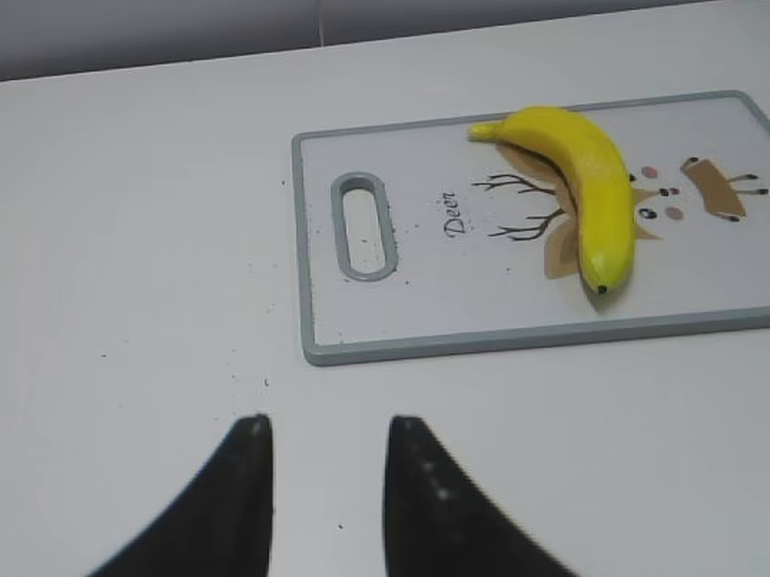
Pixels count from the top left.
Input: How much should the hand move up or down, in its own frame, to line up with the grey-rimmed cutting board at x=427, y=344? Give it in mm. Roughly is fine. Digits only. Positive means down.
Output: +107
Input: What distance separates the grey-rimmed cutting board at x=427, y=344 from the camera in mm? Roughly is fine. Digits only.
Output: 414
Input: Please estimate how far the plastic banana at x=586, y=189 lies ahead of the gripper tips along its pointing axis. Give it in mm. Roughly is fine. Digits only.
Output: 341
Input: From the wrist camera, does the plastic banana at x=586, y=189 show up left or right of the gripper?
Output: right
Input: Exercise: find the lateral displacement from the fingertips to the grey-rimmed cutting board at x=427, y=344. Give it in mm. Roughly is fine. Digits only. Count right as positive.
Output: +62
